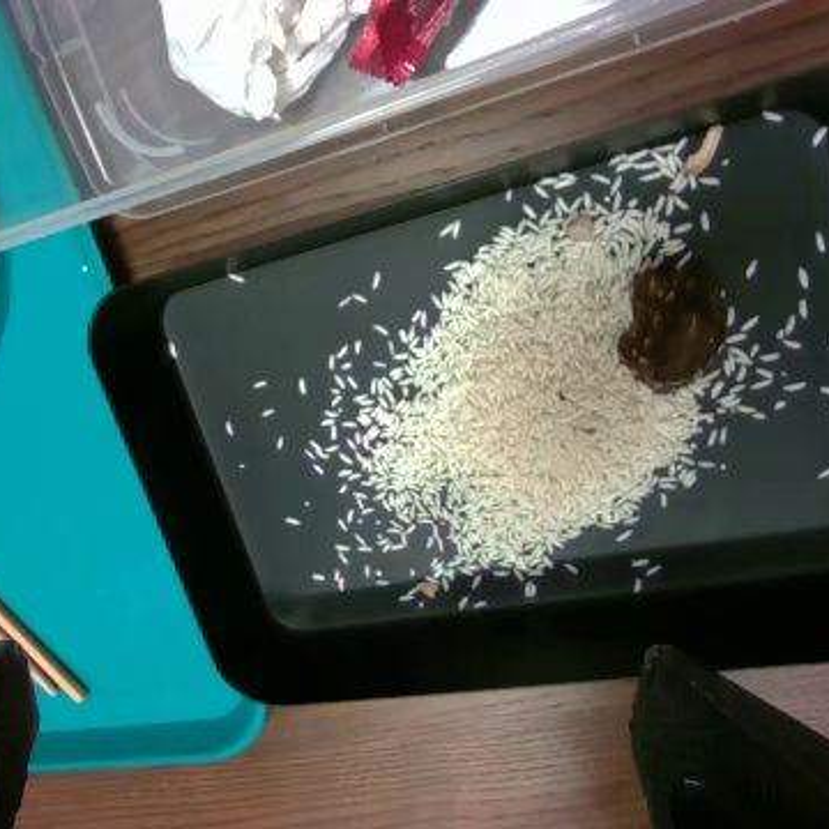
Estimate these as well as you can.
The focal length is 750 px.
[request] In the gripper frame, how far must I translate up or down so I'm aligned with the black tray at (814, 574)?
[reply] down: 4.0 in
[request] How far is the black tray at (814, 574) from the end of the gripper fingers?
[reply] 10.3 in
